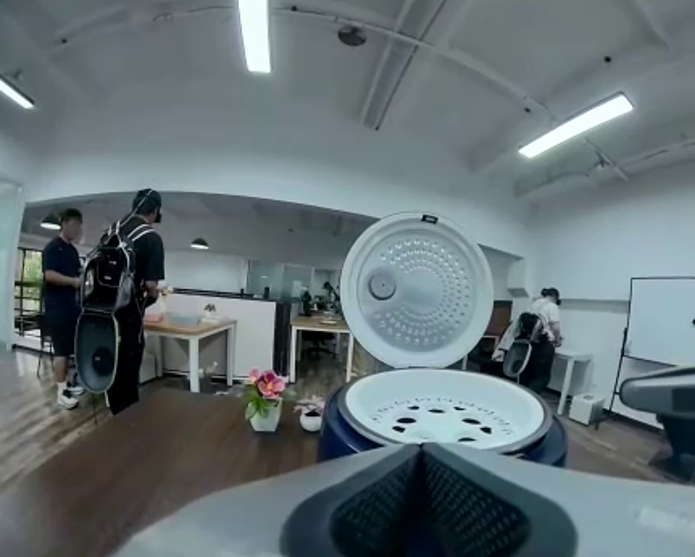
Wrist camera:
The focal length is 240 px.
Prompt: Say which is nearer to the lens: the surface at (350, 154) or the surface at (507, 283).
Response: the surface at (350, 154)

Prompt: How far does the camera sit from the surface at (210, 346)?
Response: about 2.58 m

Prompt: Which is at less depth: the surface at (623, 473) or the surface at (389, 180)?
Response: the surface at (623, 473)

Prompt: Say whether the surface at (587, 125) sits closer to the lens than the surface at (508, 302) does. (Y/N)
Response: Y

